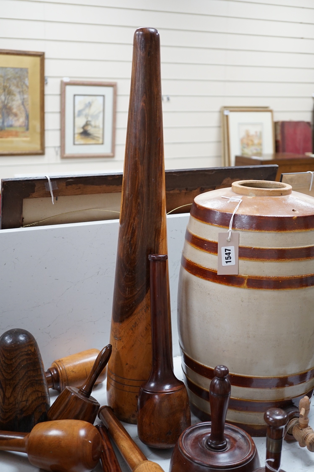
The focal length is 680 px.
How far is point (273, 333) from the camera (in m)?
1.06
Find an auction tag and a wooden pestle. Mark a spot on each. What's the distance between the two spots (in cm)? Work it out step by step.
Auction tag: pixel (228, 254), depth ≈ 105.7 cm
Wooden pestle: pixel (138, 229), depth ≈ 112.1 cm
Difference in the image plane ≈ 14.8 cm
Depth difference = 112.1 − 105.7 = 6.4 cm
Total distance = √(difference in the image plane² + depth difference²) = √(14.8² + 6.4²) = 16.1 cm
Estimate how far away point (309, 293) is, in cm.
106.9
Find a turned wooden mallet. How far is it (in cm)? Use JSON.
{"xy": [161, 380], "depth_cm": 108.3}
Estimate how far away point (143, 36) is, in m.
1.07
